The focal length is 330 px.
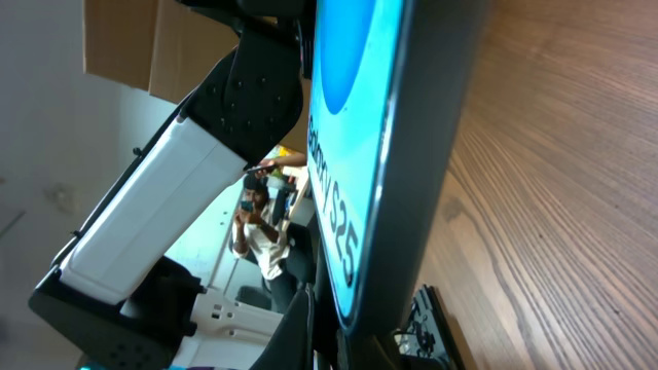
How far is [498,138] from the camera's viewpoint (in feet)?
1.682

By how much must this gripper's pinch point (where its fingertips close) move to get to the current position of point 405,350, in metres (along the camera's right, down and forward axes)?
(0.126, 0.229, 0.430)

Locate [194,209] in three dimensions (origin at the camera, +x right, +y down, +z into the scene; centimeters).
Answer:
(-9.5, 1.8, 24.1)

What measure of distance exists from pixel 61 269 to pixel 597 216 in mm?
497

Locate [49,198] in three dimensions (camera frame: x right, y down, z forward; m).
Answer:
(-2.402, 0.127, 2.871)

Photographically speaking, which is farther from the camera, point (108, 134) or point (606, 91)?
point (108, 134)

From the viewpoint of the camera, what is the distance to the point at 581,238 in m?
0.352

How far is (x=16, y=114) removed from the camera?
2588 millimetres

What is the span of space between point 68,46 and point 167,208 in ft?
10.110

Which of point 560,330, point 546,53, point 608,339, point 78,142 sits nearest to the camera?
point 608,339

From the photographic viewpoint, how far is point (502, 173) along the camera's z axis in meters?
0.485

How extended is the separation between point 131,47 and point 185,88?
0.140 metres

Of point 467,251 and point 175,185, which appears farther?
point 467,251

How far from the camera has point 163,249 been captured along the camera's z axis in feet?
0.846

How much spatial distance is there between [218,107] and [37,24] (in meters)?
3.202

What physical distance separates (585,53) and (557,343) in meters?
0.346

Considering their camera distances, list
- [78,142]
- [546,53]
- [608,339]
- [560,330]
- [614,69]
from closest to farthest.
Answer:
[608,339], [560,330], [614,69], [546,53], [78,142]

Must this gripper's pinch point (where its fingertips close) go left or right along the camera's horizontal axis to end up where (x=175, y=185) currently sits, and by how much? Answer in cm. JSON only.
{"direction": "left", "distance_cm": 10.5}

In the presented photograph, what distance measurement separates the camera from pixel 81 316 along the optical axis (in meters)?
0.260

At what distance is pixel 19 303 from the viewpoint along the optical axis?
10.233 feet

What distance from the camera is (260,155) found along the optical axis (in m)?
0.222

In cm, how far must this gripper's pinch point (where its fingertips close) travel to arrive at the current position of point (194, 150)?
16.2

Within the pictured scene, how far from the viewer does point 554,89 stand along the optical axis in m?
0.441

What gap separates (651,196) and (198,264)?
134.50 inches

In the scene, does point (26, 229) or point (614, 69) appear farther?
point (26, 229)

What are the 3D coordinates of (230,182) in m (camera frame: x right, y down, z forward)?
(-0.067, -0.001, 0.233)

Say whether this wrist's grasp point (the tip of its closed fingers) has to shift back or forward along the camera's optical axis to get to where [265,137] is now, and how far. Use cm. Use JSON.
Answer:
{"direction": "forward", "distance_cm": 11.9}
